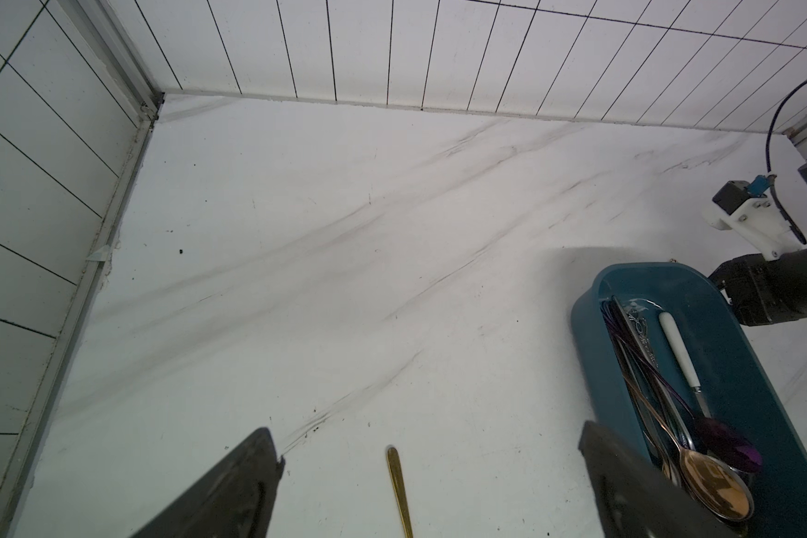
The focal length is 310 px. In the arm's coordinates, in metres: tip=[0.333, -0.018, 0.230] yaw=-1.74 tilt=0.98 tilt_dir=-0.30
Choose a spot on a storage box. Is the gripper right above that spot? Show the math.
Storage box: at (741, 367)
Spot straight below the gripper: (376, 441)
Gap right in the picture ≈ 0.351 m
Gap up in the picture ≈ 0.058 m
Picture right, in the arm's axes = (cos(yaw), sin(yaw)) = (cos(-1.74), sin(-1.74)) = (-0.168, -0.986)
Picture up, in the arm's axes = (-sin(yaw), cos(yaw)) = (0.986, -0.168)
Move = gap right * picture right + gap up * picture up = 0.351 * (-0.168, -0.986) + 0.058 * (0.986, -0.168) = (-0.002, -0.356) m
Target = tip + move = (0.333, -0.018) + (-0.002, -0.356) = (0.331, -0.374) m
Distance to move = sqrt((-0.002)^2 + (-0.356)^2) = 0.356 m
Lined up (within 0.02 m)? 0.356 >= 0.02, so no
